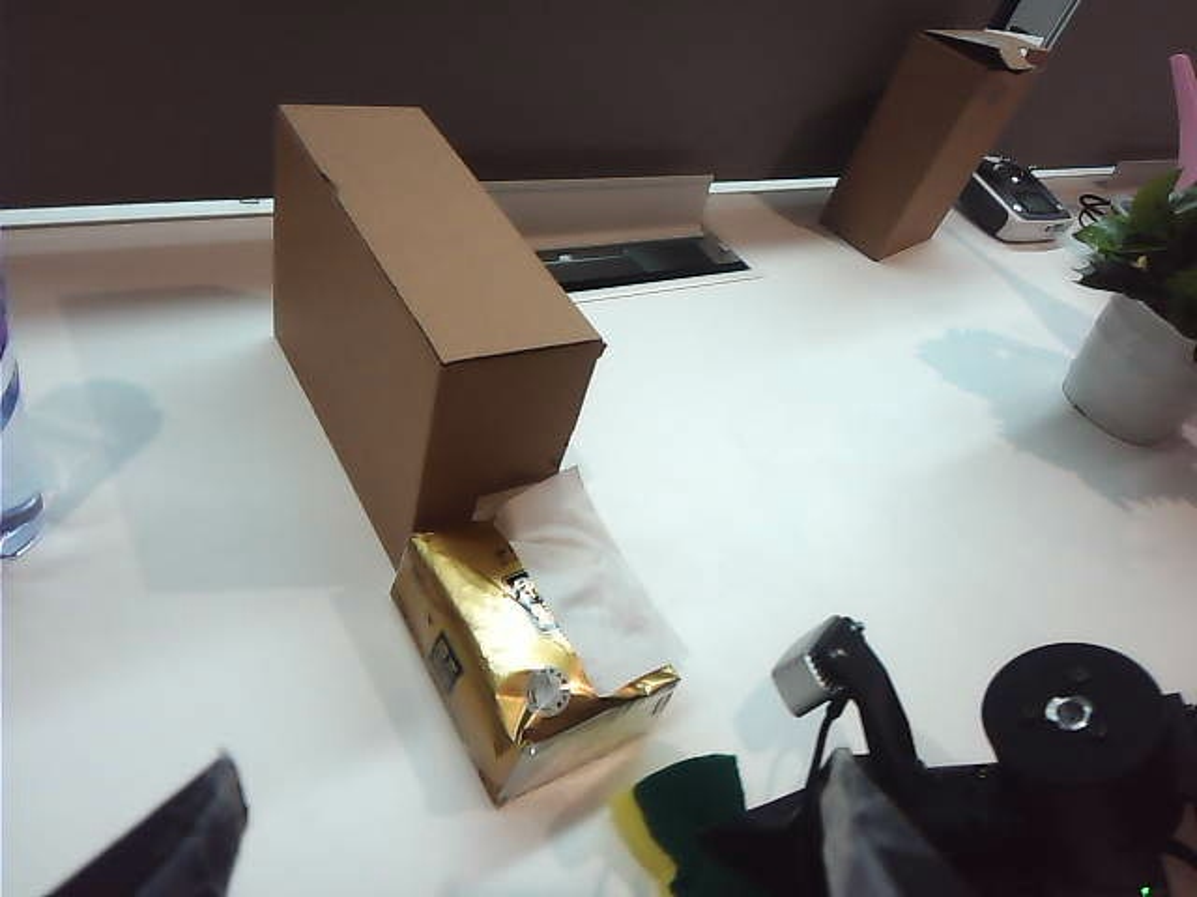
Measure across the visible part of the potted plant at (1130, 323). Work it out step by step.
Actual span ≈ 24.1 cm
Edge pixels: (1130, 206), (1130, 440)
Apparent span = 440 − 206 = 234 px
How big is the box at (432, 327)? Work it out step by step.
Actual span ≈ 25.6 cm
Edge pixels: (319, 107), (513, 484)
Apparent span = √((513 − 319)² + (484 − 107)²) = 424 px
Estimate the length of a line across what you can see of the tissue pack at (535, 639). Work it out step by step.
Actual span ≈ 13.9 cm
Edge pixels: (477, 523), (594, 757)
Apparent span = √((594 − 477)² + (757 − 523)²) = 262 px
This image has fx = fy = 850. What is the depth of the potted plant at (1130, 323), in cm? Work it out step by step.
Distance from the camera = focal length × actual span ÷ apparent span = 850 × 24.1 ÷ 234 = 87.5 cm
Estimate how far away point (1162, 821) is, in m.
0.299
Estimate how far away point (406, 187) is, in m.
0.480
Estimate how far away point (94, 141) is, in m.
0.597
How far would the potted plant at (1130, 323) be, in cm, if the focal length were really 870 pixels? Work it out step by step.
Distance from the camera = focal length × actual span ÷ apparent span = 870 × 24.1 ÷ 234 = 89.6 cm
